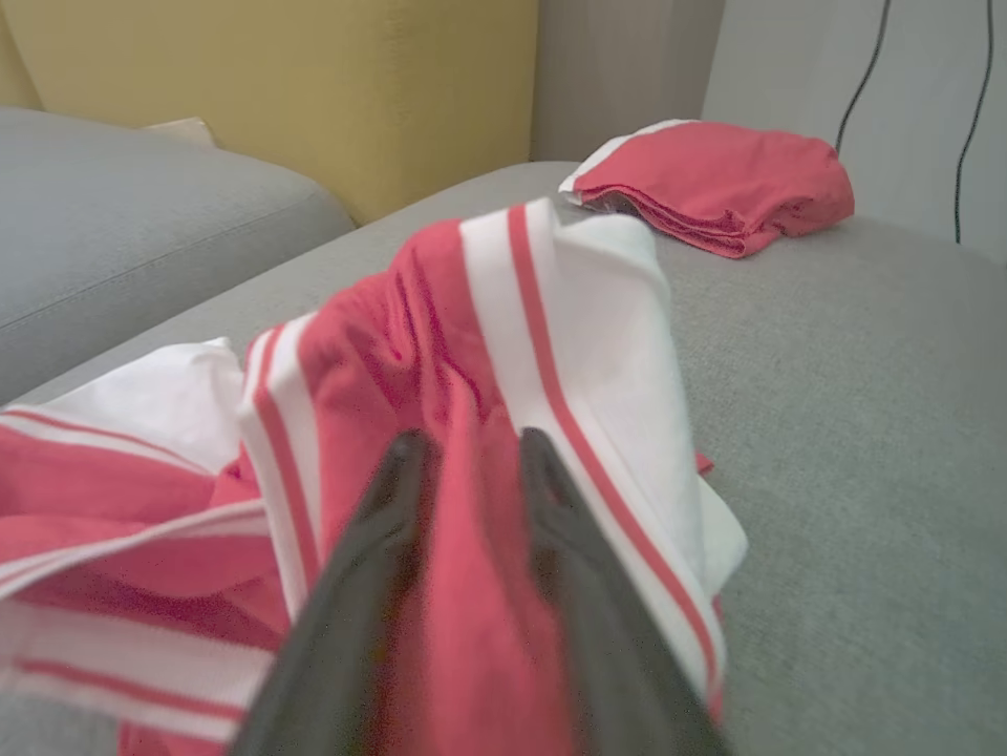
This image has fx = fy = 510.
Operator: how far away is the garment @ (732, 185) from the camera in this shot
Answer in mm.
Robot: About 356 millimeters
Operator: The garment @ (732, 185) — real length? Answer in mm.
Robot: About 203 millimeters
